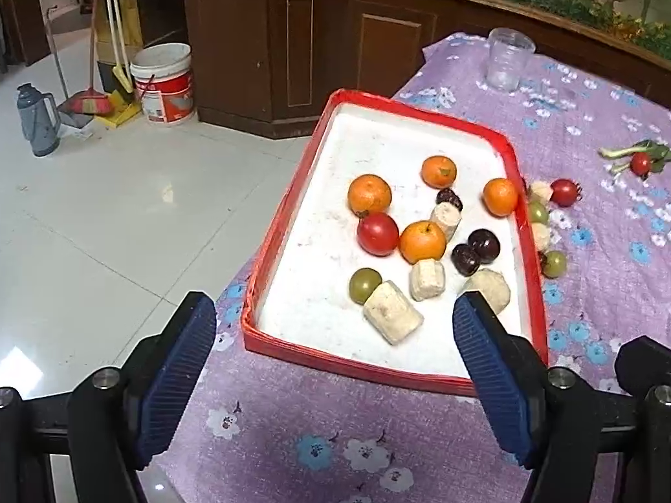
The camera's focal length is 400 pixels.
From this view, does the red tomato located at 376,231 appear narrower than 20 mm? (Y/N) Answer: N
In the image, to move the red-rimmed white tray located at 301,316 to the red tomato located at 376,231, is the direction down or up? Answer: up
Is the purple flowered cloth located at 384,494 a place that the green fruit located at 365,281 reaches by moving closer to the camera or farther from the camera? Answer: closer
